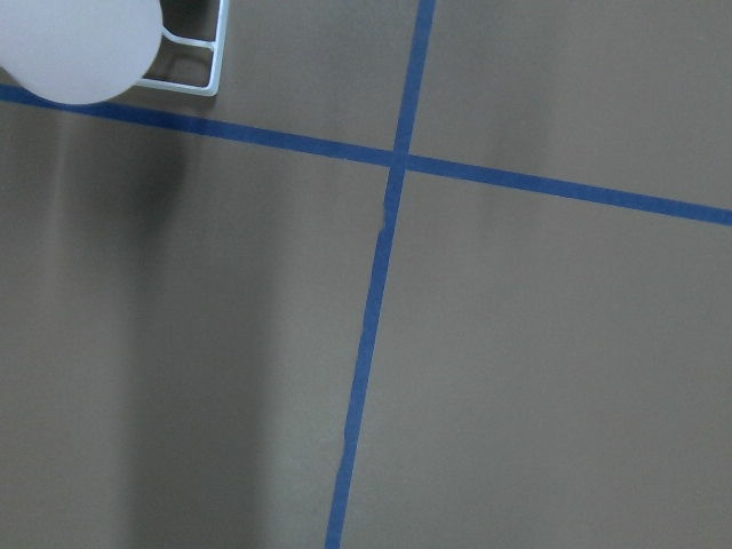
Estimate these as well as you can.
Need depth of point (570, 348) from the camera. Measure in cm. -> 34.3 centimeters
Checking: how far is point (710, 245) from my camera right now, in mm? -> 340 millimeters
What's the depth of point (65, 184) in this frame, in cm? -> 32.5 centimeters
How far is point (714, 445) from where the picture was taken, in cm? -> 35.2 centimeters
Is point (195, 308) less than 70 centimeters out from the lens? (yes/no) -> yes
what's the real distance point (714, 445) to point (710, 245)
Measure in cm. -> 13.4 centimeters
